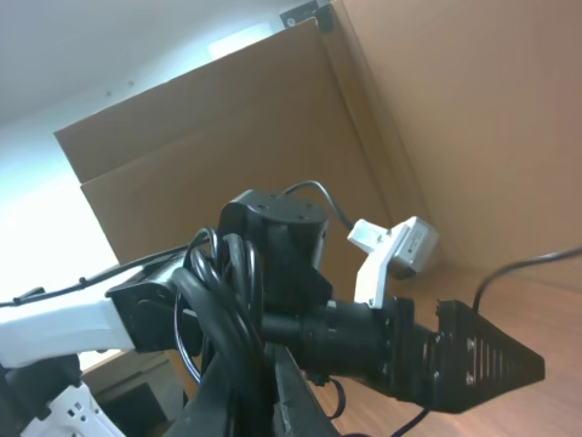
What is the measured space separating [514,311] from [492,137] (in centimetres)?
34.3

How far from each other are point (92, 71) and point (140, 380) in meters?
1.729

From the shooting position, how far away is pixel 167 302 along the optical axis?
266 mm

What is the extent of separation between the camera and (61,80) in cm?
195.4

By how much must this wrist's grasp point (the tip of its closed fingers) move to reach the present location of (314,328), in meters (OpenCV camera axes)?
(0.024, 0.040, 0.175)

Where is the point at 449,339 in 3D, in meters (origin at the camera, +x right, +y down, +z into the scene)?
(0.095, 0.073, 0.245)

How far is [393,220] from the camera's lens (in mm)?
1079

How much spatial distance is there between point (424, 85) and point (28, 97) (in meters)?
2.023

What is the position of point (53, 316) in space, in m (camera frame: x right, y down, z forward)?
(-0.199, 0.082, 0.313)

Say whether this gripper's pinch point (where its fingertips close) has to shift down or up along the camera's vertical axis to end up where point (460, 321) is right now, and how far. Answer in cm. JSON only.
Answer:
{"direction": "down", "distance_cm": 2.8}

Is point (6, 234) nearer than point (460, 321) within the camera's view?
No

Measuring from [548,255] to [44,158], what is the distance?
227.6 cm

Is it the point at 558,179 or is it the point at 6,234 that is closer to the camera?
the point at 558,179

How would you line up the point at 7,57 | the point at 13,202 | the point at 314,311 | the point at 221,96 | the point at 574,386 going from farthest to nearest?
the point at 13,202 > the point at 7,57 > the point at 221,96 > the point at 574,386 > the point at 314,311

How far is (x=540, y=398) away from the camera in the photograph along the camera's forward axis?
0.601m

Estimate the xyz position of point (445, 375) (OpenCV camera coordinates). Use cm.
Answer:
(9.0, 9.3, 23.9)

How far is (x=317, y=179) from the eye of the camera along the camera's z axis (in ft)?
3.354

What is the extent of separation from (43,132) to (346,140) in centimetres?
182.2

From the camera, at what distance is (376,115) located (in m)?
1.046

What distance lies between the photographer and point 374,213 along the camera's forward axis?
106.4 cm

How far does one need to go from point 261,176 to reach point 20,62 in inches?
68.66

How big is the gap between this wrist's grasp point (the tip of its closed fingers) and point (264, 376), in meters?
0.014

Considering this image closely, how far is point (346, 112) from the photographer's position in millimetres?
1032

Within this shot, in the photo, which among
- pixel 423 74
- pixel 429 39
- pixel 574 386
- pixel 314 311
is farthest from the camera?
pixel 423 74

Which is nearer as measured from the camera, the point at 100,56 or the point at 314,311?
the point at 314,311

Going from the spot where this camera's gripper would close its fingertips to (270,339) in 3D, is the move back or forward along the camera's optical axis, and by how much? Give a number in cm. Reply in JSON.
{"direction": "forward", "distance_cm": 17.1}

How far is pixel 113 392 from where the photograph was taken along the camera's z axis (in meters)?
2.121
